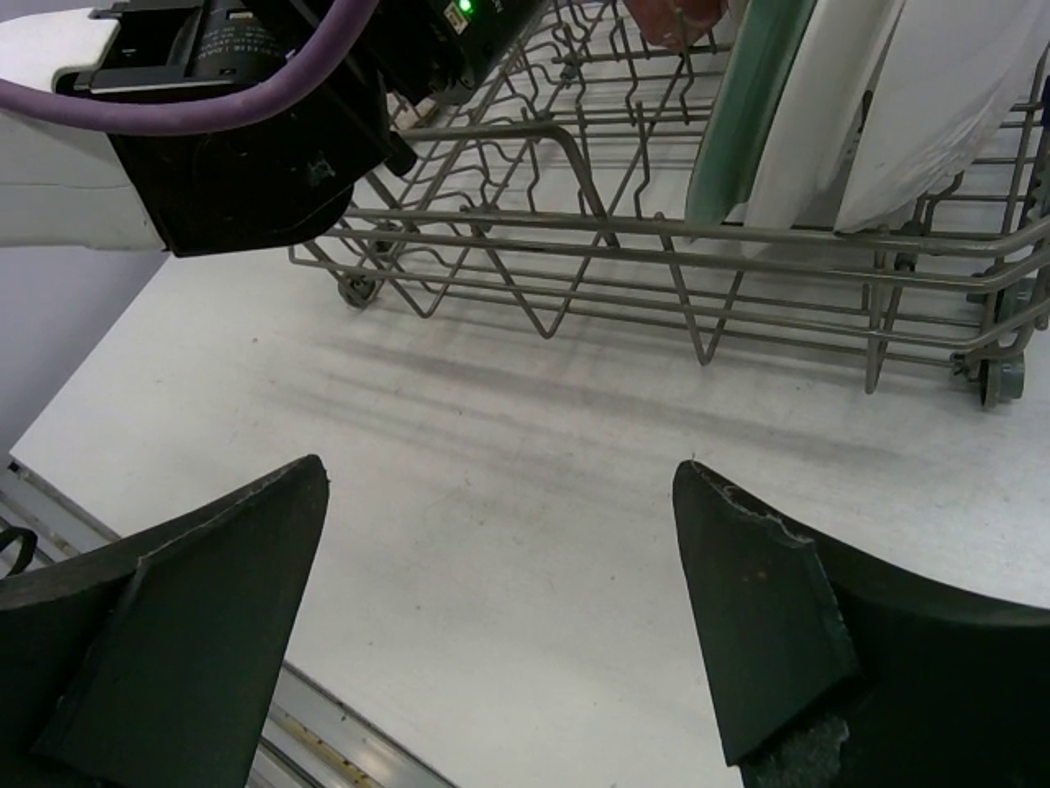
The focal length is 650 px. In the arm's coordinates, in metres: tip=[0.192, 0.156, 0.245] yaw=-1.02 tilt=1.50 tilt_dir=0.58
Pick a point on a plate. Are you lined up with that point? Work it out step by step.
Plate: pixel (960, 56)
Spot straight below the gripper: (689, 677)
Error right in the image ≈ 0.138 m
Error up in the image ≈ 0.121 m
Image right, in the arm's axes = (cos(yaw), sin(yaw)) = (cos(-1.02), sin(-1.02)) = (0.523, -0.852)
Image up, in the arm's axes = (-sin(yaw), cos(yaw)) = (0.852, 0.523)
Move = error right · image right + error up · image up = 0.138 · (0.523, -0.852) + 0.121 · (0.852, 0.523) = (0.175, -0.054) m
New position = tip + move = (0.192, 0.156) + (0.175, -0.054) = (0.367, 0.102) m
Length of the move = √(0.175² + (-0.054)²) = 0.183 m
Lined up (within 0.02 m)? 0.183 ≥ 0.02, so no
